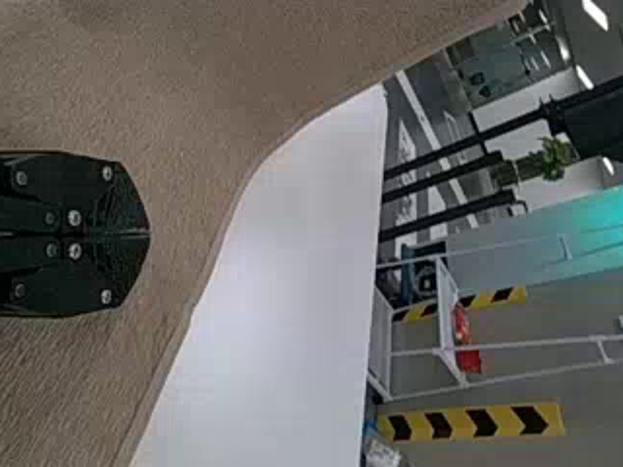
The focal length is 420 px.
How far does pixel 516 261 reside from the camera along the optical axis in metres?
2.304

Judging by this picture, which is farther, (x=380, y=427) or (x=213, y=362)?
(x=380, y=427)

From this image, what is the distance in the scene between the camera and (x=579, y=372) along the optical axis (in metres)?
1.769

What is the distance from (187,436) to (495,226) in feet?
8.706

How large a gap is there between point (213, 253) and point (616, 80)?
6.747 ft

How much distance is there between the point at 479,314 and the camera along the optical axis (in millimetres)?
2220

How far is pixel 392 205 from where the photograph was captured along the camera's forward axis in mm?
3333

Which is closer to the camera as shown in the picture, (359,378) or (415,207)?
(359,378)

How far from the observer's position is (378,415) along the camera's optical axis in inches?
82.92

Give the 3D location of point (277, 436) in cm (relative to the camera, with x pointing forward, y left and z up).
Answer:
(27.3, 2.2, -13.2)

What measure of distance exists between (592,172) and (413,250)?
762.3cm

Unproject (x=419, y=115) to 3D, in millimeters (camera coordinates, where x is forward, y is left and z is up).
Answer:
(5557, -1394, 1532)

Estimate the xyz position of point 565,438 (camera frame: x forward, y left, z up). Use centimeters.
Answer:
(178.0, -104.1, -84.5)

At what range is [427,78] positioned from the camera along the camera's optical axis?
7081mm

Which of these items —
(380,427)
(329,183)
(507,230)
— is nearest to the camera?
(329,183)

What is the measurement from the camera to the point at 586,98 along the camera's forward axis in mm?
1768

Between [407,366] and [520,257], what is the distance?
84.2 cm

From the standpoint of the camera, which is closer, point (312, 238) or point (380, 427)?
point (312, 238)

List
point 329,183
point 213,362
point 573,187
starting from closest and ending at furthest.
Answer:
1. point 213,362
2. point 329,183
3. point 573,187

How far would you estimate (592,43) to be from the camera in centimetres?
679.5

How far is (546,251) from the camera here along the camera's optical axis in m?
2.248

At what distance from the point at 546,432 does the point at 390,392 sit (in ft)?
2.235

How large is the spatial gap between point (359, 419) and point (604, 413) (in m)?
1.748
